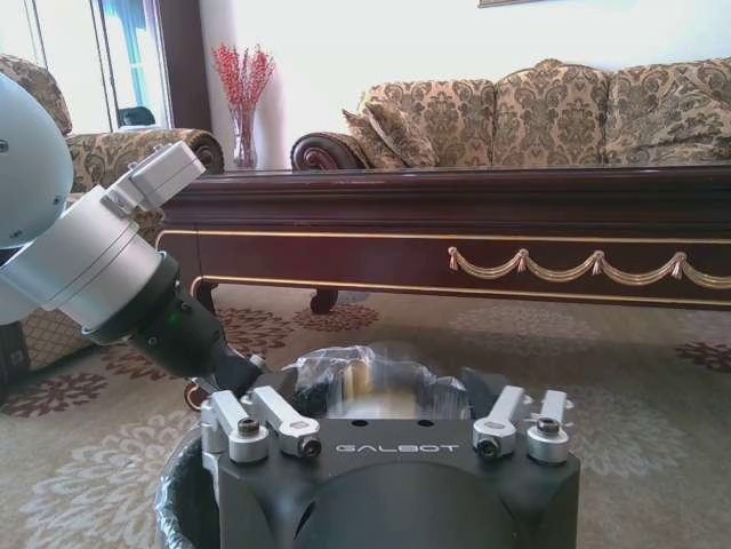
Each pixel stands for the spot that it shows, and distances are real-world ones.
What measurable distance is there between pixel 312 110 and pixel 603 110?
5.543ft

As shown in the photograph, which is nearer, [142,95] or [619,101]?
[619,101]

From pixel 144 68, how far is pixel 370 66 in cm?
144.7

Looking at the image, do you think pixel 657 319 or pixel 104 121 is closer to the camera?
pixel 657 319

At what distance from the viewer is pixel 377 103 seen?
1.98m

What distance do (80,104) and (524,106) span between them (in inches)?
110.75

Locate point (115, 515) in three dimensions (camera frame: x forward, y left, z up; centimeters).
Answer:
(70.6, 38.8, -37.8)

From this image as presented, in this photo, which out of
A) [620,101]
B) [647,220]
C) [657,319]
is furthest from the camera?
[620,101]

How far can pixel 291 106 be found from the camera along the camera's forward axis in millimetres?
2934

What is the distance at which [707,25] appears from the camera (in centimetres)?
221.0

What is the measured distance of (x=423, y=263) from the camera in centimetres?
77.2

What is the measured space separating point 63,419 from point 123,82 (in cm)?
261.8

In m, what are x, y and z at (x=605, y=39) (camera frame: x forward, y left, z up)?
(2.348, -1.304, 1.262)

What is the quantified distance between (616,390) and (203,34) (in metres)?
3.19

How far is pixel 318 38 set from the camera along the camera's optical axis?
278.5 cm

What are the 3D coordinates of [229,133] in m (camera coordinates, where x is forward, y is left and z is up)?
(3.127, 0.915, 1.011)

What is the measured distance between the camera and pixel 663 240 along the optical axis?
65.5 cm

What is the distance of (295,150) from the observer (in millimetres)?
2036

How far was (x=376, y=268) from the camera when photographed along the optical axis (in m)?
0.80

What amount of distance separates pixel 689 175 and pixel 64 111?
2114 mm

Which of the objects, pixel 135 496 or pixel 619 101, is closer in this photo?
pixel 135 496

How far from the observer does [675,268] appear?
25.99 inches

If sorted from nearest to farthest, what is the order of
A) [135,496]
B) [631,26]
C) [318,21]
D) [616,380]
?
[135,496]
[616,380]
[631,26]
[318,21]
